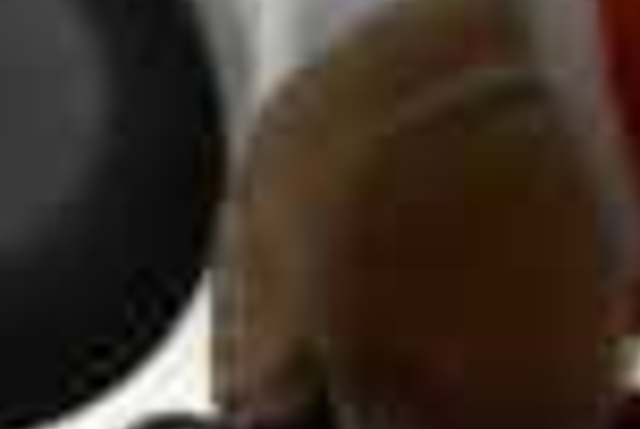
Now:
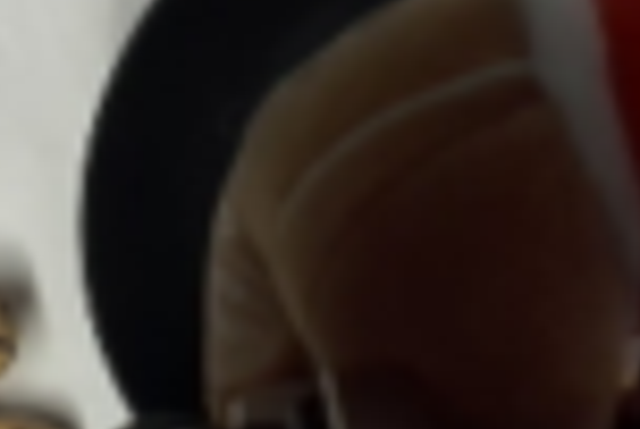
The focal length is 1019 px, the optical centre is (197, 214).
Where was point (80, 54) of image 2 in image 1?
out of view
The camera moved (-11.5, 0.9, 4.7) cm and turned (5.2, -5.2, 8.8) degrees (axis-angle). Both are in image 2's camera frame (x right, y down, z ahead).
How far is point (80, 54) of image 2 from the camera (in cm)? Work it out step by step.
In image 1: out of view, so can't triangulate
Depth ≈ 27.3 cm
